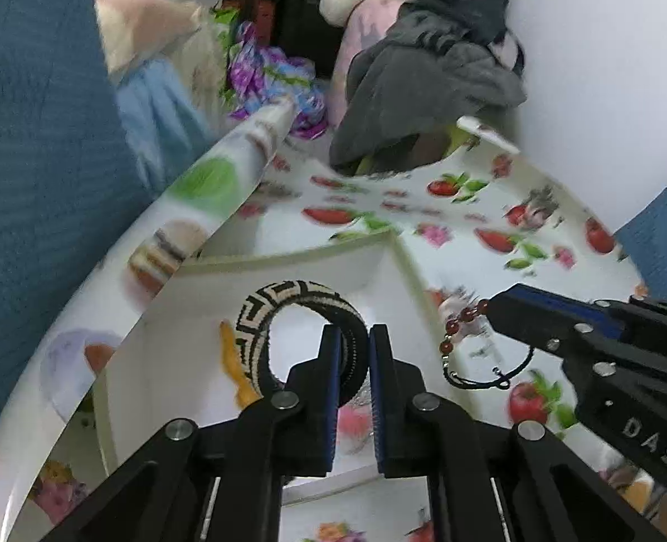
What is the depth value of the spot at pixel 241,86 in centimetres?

approximately 112.2 centimeters

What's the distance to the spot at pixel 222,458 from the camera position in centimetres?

approximately 6.8 centimeters

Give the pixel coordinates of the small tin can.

I don't see the small tin can anywhere in the frame.

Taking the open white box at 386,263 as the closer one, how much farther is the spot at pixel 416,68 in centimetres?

approximately 33.3 centimeters

